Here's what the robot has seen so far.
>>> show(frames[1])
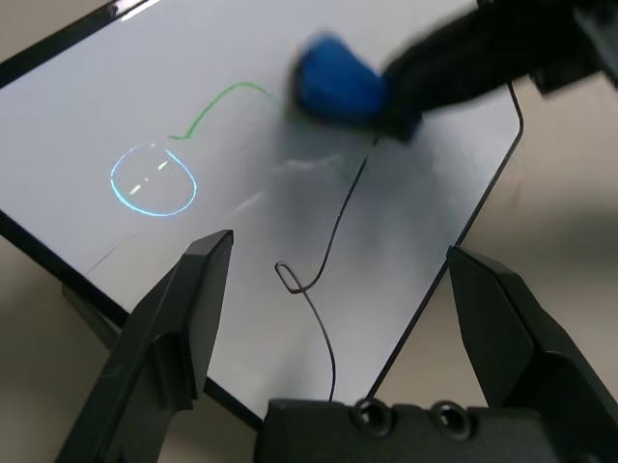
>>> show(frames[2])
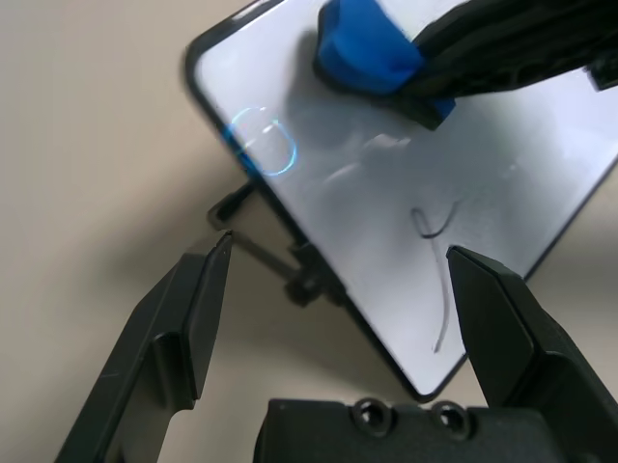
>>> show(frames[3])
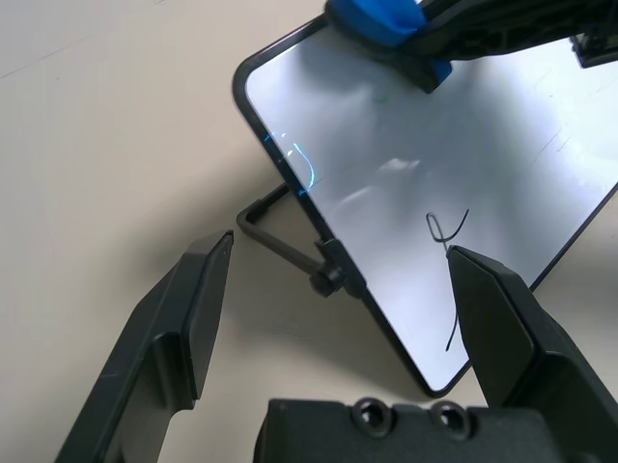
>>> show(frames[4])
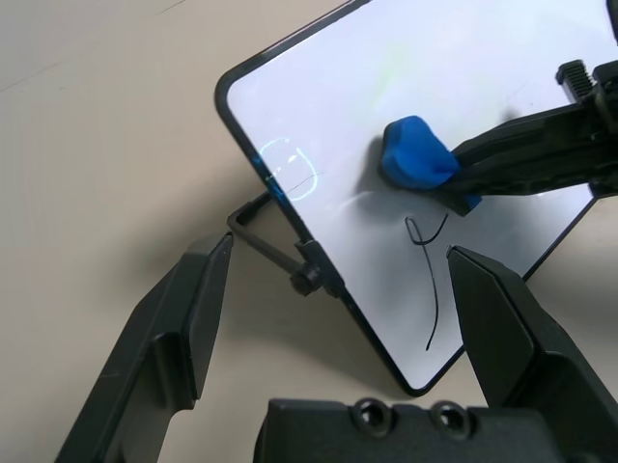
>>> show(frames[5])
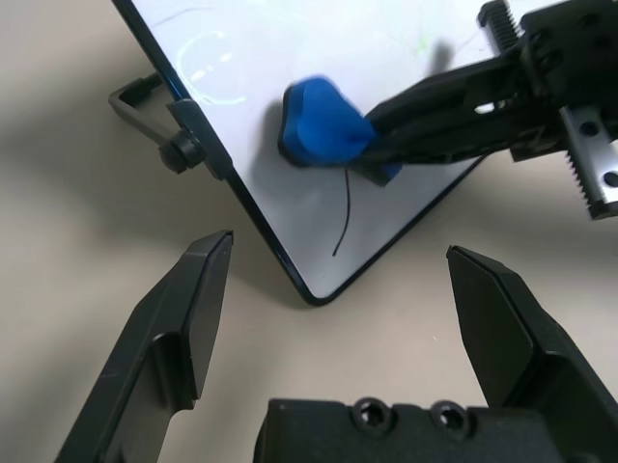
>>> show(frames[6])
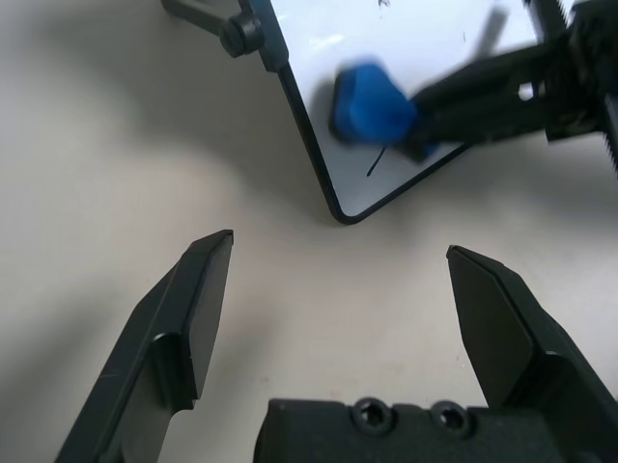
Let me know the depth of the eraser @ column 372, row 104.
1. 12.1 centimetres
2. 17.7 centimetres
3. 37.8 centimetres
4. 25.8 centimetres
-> 2
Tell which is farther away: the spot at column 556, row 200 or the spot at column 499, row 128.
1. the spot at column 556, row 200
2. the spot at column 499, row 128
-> 1
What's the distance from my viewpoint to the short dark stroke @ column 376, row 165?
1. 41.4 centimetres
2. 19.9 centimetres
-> 2
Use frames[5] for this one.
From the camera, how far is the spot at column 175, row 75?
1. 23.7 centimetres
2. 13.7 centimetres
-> 2
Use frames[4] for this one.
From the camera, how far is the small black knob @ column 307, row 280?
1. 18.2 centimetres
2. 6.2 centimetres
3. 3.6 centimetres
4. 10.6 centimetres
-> 1
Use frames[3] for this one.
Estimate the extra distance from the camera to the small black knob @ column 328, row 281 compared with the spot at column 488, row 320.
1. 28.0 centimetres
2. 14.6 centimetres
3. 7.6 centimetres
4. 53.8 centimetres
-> 3
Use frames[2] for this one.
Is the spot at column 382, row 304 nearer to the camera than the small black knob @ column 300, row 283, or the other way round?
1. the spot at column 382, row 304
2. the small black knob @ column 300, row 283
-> 2
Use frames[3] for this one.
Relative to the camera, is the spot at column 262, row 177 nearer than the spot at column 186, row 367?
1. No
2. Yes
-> 1
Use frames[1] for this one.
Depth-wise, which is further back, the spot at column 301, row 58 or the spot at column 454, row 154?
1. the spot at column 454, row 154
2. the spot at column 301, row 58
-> 1
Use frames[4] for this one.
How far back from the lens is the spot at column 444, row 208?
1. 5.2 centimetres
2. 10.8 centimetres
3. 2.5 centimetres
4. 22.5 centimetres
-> 4
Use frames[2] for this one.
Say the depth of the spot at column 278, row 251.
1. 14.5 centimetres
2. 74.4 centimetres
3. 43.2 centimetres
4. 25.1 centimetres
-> 4
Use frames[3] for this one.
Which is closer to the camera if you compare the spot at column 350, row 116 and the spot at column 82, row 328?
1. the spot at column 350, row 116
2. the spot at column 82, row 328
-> 1
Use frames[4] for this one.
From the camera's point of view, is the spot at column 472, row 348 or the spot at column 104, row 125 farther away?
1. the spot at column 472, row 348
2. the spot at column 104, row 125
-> 2
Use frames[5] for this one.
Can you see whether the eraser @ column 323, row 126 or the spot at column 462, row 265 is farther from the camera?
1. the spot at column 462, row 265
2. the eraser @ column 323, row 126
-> 2
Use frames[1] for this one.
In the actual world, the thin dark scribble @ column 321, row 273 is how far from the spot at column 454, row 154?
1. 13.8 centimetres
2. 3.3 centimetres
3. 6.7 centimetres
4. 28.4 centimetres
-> 1
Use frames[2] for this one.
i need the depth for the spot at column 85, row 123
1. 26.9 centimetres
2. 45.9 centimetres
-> 1
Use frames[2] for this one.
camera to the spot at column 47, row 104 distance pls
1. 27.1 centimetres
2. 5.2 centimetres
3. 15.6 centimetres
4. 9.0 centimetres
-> 1
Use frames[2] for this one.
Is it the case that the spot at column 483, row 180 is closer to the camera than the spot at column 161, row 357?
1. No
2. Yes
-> 1
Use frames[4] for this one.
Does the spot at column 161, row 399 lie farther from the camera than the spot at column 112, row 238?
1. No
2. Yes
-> 1
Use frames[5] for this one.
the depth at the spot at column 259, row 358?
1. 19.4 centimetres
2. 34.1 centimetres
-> 1
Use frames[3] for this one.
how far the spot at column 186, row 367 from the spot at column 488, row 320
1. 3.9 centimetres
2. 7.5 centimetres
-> 2
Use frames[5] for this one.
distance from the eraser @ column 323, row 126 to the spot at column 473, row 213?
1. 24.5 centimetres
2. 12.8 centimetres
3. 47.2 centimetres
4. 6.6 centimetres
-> 2
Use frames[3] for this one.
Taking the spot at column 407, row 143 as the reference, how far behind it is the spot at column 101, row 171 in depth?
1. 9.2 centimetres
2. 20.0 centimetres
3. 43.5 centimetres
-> 1
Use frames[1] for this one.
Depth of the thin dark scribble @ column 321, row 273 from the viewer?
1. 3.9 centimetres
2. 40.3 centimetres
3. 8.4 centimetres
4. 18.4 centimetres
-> 4
